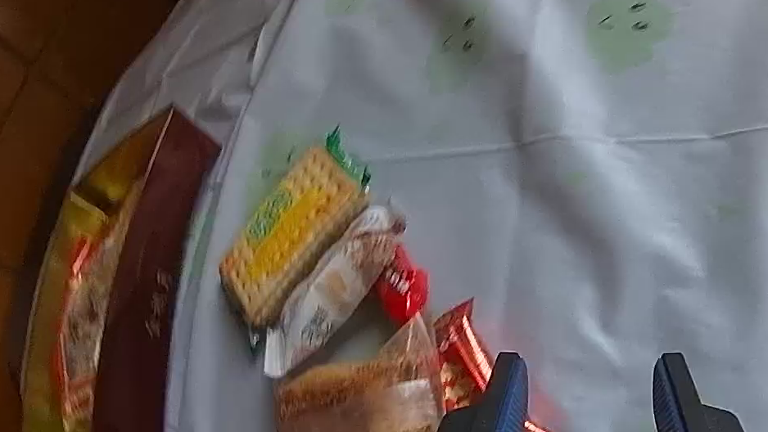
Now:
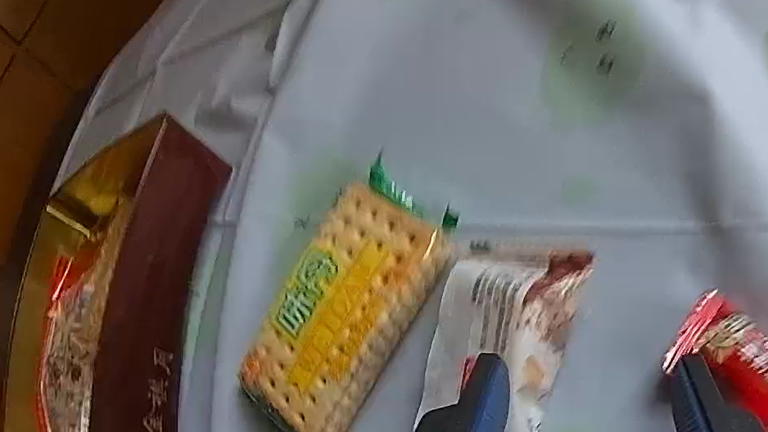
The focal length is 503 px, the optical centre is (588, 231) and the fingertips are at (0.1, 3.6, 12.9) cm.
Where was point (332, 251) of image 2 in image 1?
[291, 189]
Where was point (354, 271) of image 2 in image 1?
[301, 204]
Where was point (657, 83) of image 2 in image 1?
[496, 54]
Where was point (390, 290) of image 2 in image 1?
[318, 220]
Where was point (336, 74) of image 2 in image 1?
[296, 71]
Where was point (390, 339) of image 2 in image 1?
[314, 252]
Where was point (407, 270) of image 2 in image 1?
[330, 208]
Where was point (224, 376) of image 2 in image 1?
[206, 284]
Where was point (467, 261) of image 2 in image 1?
[372, 206]
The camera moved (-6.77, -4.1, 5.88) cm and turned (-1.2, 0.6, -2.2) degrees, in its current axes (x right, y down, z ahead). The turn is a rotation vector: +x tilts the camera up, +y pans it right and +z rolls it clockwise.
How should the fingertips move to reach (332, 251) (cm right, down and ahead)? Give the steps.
In image 1: (291, 189)
Lens distortion: too large to triangulate
Depth ≈ 15.3 cm
Right of the camera ≈ -8.6 cm
Down from the camera ≈ 0.7 cm
From the fingertips = (right, down, depth) - fingertips = (-8.6, 0.7, 15.3) - (0.1, 3.6, 12.9) = (-8.7, -2.9, 2.4) cm
If I closed now, would that point be between the fingertips? no
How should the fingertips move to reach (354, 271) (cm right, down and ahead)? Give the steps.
In image 1: (301, 204)
Lens distortion: too large to triangulate
Depth ≈ 14.9 cm
Right of the camera ≈ -7.5 cm
Down from the camera ≈ 1.3 cm
From the fingertips = (right, down, depth) - fingertips = (-7.5, 1.3, 14.9) - (0.1, 3.6, 12.9) = (-7.6, -2.3, 2.0) cm
If I closed now, would that point be between the fingertips? no
